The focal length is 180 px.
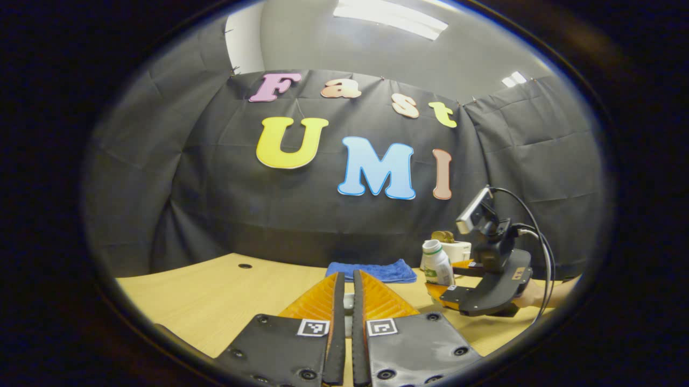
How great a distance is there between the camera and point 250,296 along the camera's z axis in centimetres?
35.0

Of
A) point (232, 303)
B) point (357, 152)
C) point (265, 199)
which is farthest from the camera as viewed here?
point (357, 152)

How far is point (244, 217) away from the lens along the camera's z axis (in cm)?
70.4

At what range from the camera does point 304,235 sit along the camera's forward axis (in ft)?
2.399

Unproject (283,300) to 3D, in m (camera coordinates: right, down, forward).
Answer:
(-0.172, 0.320, 0.376)

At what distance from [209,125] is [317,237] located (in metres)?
1.017

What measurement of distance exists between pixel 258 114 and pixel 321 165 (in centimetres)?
55.8

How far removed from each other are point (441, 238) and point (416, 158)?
0.484 m

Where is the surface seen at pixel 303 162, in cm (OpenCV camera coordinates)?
(-19.7, -19.2, 77.1)

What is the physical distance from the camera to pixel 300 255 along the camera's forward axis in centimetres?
73.4

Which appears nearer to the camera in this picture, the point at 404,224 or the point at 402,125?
the point at 404,224

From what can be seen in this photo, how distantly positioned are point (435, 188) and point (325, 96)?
2.964 feet

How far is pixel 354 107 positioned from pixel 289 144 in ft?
1.512

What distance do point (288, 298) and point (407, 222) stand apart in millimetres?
632

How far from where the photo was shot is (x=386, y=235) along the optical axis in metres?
0.764

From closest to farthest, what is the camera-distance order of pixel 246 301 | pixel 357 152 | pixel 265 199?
pixel 246 301 < pixel 265 199 < pixel 357 152

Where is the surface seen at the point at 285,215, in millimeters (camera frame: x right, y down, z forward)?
(-269, 84, 729)

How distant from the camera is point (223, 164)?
0.708m

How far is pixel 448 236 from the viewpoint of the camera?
0.641 metres

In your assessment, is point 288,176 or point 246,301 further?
point 288,176

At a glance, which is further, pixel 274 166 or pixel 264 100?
pixel 264 100

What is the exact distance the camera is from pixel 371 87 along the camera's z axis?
951 mm

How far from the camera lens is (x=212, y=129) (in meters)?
0.720
